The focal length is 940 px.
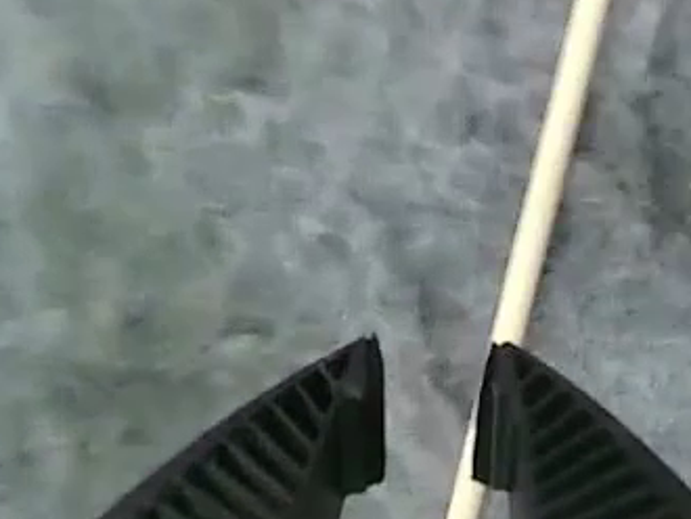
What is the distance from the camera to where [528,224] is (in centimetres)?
17.2

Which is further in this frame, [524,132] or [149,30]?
[149,30]

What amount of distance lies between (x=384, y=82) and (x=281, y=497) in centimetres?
10.1

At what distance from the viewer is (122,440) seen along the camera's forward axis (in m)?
0.207

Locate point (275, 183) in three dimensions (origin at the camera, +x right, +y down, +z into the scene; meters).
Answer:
(-0.014, -0.015, 0.191)

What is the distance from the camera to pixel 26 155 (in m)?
0.215

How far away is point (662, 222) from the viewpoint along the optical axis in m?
0.164

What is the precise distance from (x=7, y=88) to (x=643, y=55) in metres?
0.138

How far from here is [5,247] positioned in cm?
21.8

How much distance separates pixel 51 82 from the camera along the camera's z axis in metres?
0.213

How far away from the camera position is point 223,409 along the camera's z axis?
197 mm

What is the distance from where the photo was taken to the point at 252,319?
0.194m

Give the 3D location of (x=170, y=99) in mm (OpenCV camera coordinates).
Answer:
(-36, -33, 201)

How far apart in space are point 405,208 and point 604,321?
4.3 cm

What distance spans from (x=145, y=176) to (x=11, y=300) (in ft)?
0.140

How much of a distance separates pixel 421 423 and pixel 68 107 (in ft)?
0.337

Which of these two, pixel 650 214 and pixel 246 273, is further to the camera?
pixel 246 273

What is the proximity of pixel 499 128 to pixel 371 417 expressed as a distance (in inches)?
2.79

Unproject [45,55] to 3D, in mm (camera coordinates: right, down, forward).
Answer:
(-65, -45, 214)

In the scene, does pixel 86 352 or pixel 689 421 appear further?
pixel 86 352

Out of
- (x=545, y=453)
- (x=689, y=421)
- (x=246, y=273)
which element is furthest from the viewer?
(x=246, y=273)

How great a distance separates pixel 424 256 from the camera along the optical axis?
18.0 centimetres

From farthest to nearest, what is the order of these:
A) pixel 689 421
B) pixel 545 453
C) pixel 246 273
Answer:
pixel 246 273 → pixel 689 421 → pixel 545 453
